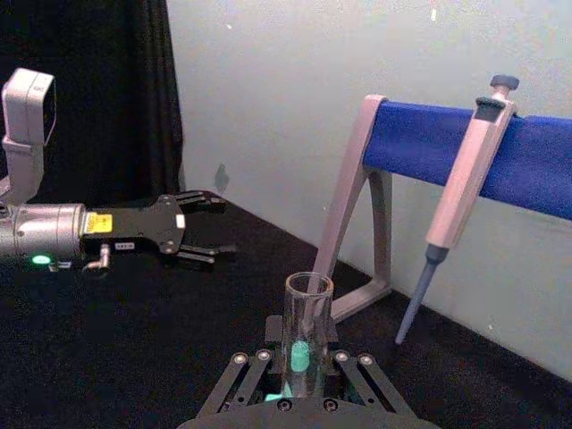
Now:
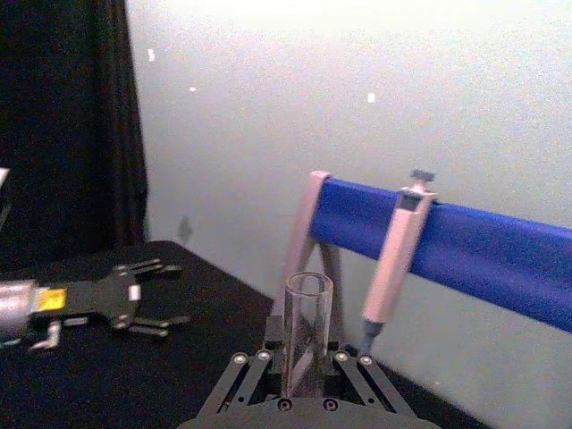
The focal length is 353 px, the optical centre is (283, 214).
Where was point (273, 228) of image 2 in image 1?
[314, 171]
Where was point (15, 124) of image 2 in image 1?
[55, 67]
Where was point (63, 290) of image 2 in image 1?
[111, 216]
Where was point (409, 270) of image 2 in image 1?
[480, 193]
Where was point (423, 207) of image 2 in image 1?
[503, 118]
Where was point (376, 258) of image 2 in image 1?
[441, 183]
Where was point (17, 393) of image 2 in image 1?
[71, 315]
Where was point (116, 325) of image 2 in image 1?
[164, 250]
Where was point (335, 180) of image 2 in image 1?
[393, 103]
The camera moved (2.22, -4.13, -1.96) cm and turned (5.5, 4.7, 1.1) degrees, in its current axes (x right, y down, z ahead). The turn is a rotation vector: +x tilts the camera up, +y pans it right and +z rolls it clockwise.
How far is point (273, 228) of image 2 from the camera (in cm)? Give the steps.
Same point in image 1: (314, 171)
Lens distortion: small
With the camera's turn undone = (314, 171) rotated by (-5.5, -4.7, -1.1) degrees = (284, 205)
Shift in y = 205 - 228 = -23 px
Pixels from centre = 205 - 214 = -9 px
Depth = (focal length * move down - pixels from centre * move ahead) / shift = (353 * (-4.13) - (-9) * (-1.96)) / (-23) = (-1457.89 - 17.64) / (-23) = -1475.53 / (-23) = 64.2 cm
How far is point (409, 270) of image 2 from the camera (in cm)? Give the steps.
Same point in image 1: (480, 193)
Lens distortion: small
With the camera's turn undone = (480, 193) rotated by (-5.5, -4.7, -1.1) degrees = (443, 224)
Shift in y = 224 - 270 = -46 px
Pixels from centre = 224 - 214 = 10 px
Depth = (focal length * move down - pixels from centre * move ahead) / shift = (353 * (-4.13) - 10 * (-1.96)) / (-46) = (-1457.89 - (-19.6)) / (-46) = -1438.29 / (-46) = 31.3 cm
